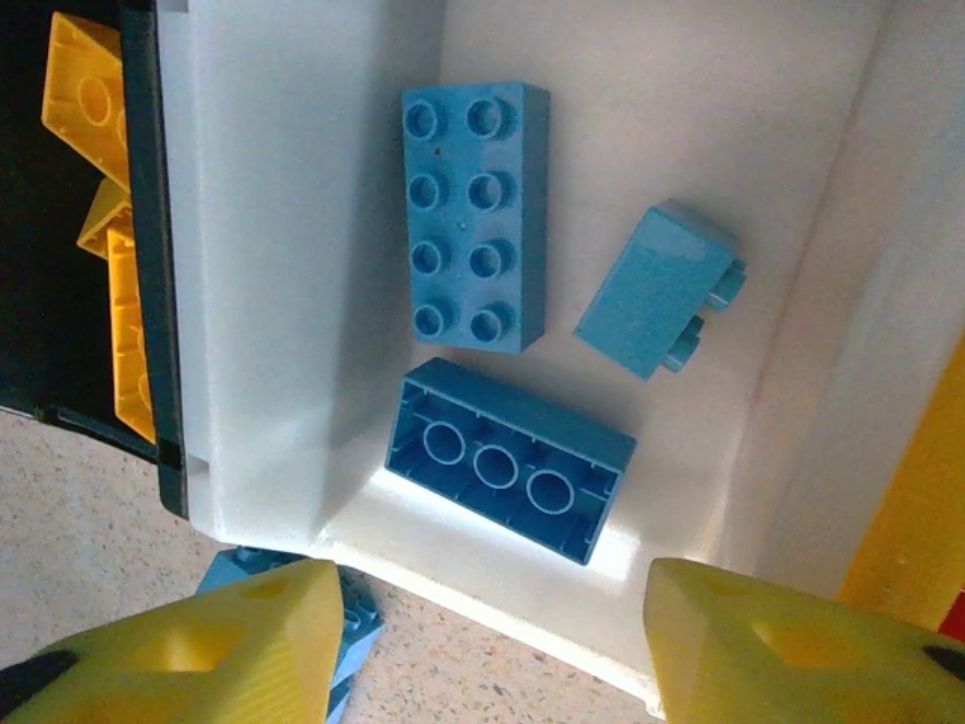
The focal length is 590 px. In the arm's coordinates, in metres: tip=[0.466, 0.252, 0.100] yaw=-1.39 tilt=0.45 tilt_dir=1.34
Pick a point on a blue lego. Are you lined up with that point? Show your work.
Blue lego: pixel (534, 466)
Going straight down, the gripper lands at: (593, 439)
Error right in the picture ≈ -0.014 m
Error up in the picture ≈ -0.008 m
Picture right, in the arm's axes = (cos(yaw), sin(yaw)) = (cos(-1.39), sin(-1.39)) = (0.180, -0.984)
Picture up, in the arm's axes = (-sin(yaw), cos(yaw)) = (0.984, 0.180)
Move = error right × picture right + error up × picture up = -0.014 × (0.180, -0.984) + (-0.008) × (0.984, 0.180) = (-0.010, 0.012) m
New position = tip + move = (0.466, 0.252) + (-0.010, 0.012) = (0.456, 0.264) m
Distance to move = √((-0.010)² + 0.012²) = 0.016 m
Lined up (within 0.02 m)? 0.016 < 0.02, so yes
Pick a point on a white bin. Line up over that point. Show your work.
White bin: pixel (805, 121)
Going straight down, the gripper lands at: (593, 439)
Error right in the picture ≈ 0.040 m
Error up in the picture ≈ 0.075 m
Picture right, in the arm's axes = (cos(yaw), sin(yaw)) = (cos(-1.39), sin(-1.39)) = (0.180, -0.984)
Picture up, in the arm's axes = (-sin(yaw), cos(yaw)) = (0.984, 0.180)
Move = error right × picture right + error up × picture up = 0.040 × (0.180, -0.984) + 0.075 × (0.984, 0.180) = (0.081, -0.026) m
New position = tip + move = (0.466, 0.252) + (0.081, -0.026) = (0.547, 0.226) m
Distance to move = √(0.081² + (-0.026)²) = 0.085 m
Lined up to begin with (within 0.02 m)? 0.085 ≥ 0.02, so no
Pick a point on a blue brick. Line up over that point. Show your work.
Blue brick: pixel (679, 267)
Going straight down, the gripper lands at: (593, 439)
Error right in the picture ≈ 0.019 m
Error up in the picture ≈ 0.045 m
Picture right, in the arm's axes = (cos(yaw), sin(yaw)) = (cos(-1.39), sin(-1.39)) = (0.180, -0.984)
Picture up, in the arm's axes = (-sin(yaw), cos(yaw)) = (0.984, 0.180)
Move = error right × picture right + error up × picture up = 0.019 × (0.180, -0.984) + 0.045 × (0.984, 0.180) = (0.048, -0.011) m
New position = tip + move = (0.466, 0.252) + (0.048, -0.011) = (0.514, 0.241) m
Distance to move = √(0.048² + (-0.011)²) = 0.049 m
Lined up to begin with (within 0.02 m)? 0.049 ≥ 0.02, so no
